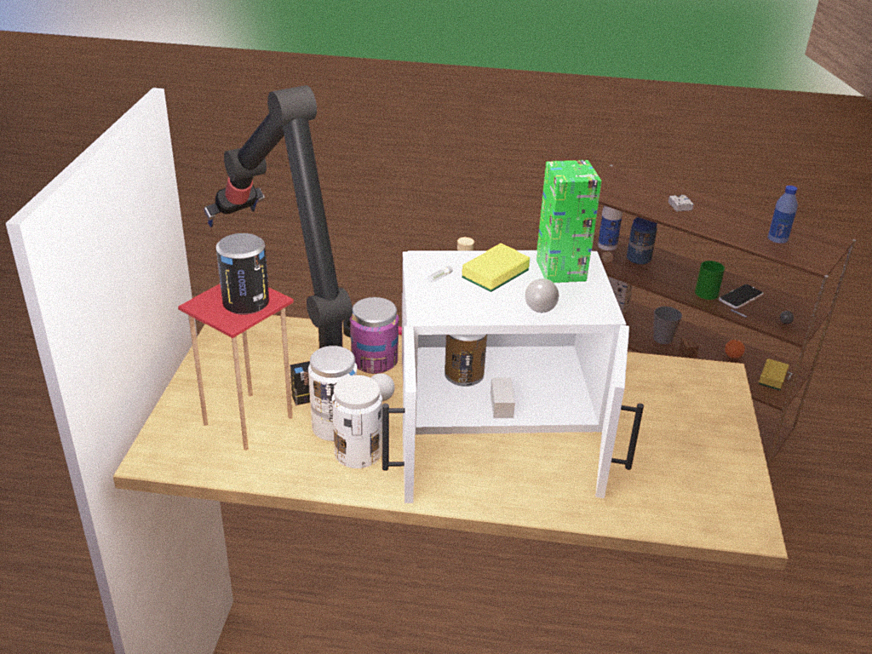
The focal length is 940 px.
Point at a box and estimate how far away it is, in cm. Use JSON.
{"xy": [567, 220], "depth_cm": 156.2}
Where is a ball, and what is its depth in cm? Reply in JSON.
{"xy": [542, 295], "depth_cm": 151.4}
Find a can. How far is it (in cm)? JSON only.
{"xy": [243, 273], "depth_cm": 143.9}
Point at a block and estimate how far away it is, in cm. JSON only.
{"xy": [502, 398], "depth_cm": 164.4}
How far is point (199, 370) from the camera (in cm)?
157.5
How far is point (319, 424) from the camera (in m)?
1.60
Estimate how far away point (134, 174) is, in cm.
161.0
